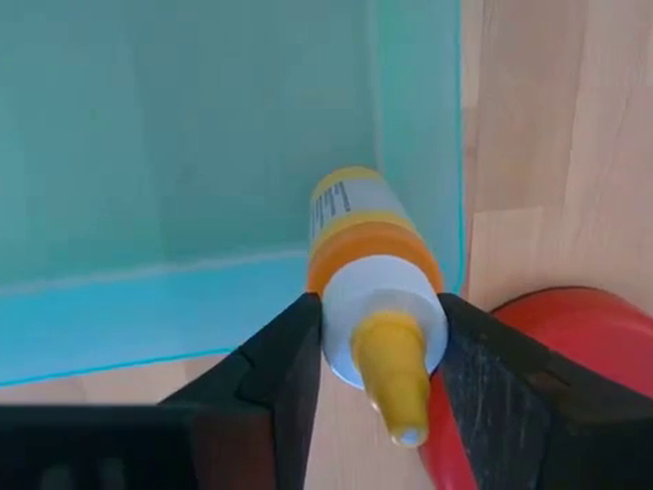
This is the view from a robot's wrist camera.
* **distance camera to point 271,57 (m):** 0.173
* **distance camera to point 446,369 (m):** 0.096
* **distance camera to the yellow-orange food coloring bottle at pixel 357,223 (m):** 0.117
* **distance camera to point 566,29 (m):** 0.187
* **distance camera to point 646,213 (m):** 0.219
* **distance camera to point 80,242 (m):** 0.183
* **point 566,29 → the yellow-orange food coloring bottle at pixel 357,223 length (m):** 0.146
* **point 544,315 depth (m):** 0.207
